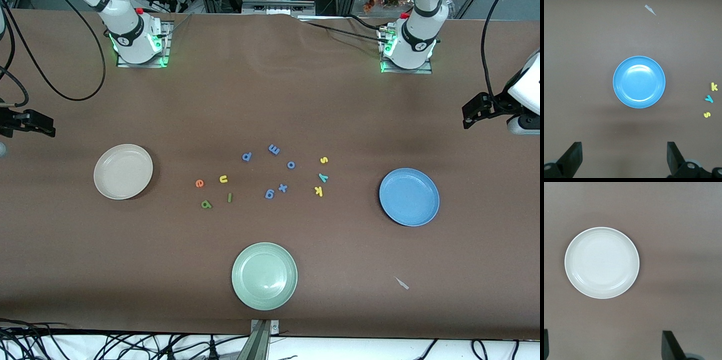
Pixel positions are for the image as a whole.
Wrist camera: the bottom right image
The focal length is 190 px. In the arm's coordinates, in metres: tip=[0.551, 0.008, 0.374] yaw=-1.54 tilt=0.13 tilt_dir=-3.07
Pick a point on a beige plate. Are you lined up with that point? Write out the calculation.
Beige plate: at (602, 262)
Where the gripper would land: (613, 252)
Gap right in the picture ≈ -0.032 m
Gap up in the picture ≈ -0.027 m
Picture right, in the arm's axes = (cos(yaw), sin(yaw)) = (cos(-1.54), sin(-1.54)) = (0.031, -1.000)
Picture up, in the arm's axes = (-sin(yaw), cos(yaw)) = (1.000, 0.031)
Move = gap right * picture right + gap up * picture up = -0.032 * (0.031, -1.000) + (-0.027) * (1.000, 0.031) = (-0.028, 0.031) m
Goal = tip + move = (0.551, 0.008) + (-0.028, 0.031) = (0.523, 0.039) m
Distance to move = sqrt((-0.028)^2 + 0.031^2) = 0.042 m
Lined up (within 0.02 m)? 0.042 >= 0.02, so no
